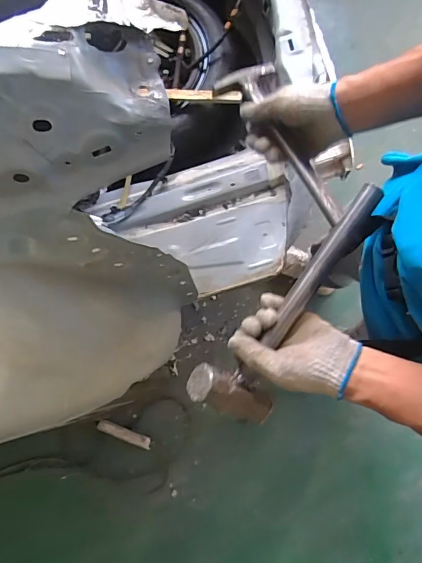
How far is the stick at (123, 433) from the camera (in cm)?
132.3
